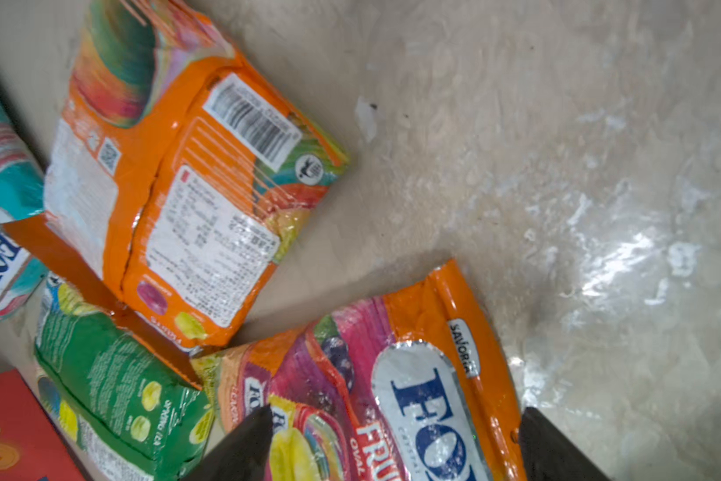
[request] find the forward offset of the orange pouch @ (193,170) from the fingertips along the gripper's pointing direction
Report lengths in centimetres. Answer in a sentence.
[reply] To be level with the orange pouch @ (193,170), the gripper must still advance 6.2 centimetres.
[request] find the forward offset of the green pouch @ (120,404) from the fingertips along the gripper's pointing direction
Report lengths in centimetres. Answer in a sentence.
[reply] To be level with the green pouch @ (120,404), the gripper must still advance 5.7 centimetres.
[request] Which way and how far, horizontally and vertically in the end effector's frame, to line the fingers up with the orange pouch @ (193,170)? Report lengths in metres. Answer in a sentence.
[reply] The in-plane displacement from the gripper axis to the orange pouch @ (193,170) amounts to 0.080 metres left and 0.064 metres up.
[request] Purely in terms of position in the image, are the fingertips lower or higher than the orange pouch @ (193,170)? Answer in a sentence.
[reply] The fingertips are lower in the image.
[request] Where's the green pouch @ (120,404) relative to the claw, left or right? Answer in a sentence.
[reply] The lateral correction needed for the green pouch @ (120,404) is to the left.
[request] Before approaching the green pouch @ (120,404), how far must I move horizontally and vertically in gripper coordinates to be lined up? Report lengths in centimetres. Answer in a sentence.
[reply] Aligning the claw with the green pouch @ (120,404) in the end effector's frame takes 15.7 centimetres left and 5.9 centimetres down.
